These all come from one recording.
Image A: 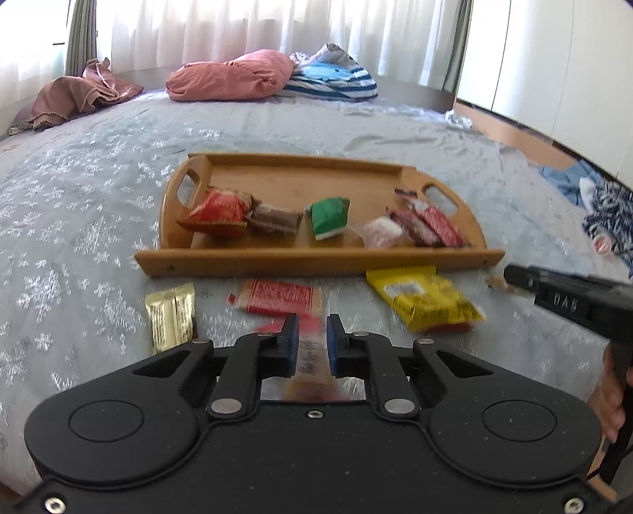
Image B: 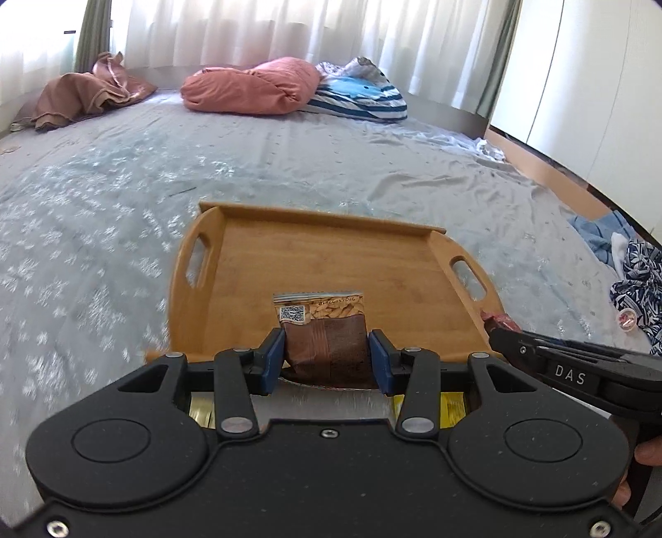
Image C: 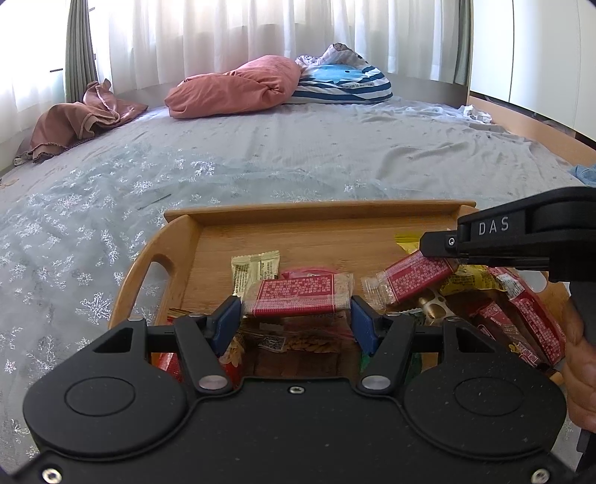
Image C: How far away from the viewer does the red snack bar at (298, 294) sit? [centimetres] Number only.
15.7
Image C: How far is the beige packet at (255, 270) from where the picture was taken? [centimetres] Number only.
23.4
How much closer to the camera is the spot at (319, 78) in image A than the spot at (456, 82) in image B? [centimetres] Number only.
28.9
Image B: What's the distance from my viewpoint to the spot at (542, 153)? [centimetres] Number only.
112.0
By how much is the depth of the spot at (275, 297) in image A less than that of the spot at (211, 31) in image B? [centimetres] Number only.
96.3
